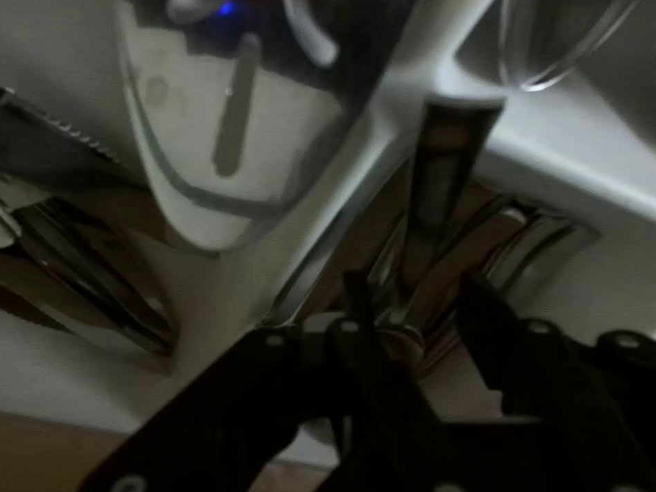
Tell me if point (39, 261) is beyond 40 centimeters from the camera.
Nope.
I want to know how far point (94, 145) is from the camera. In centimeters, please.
15 centimeters.
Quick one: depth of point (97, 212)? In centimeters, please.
17 centimeters.
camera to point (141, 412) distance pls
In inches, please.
10 inches.
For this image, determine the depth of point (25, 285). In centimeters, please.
18 centimeters.
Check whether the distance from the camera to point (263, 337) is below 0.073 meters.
Nope.
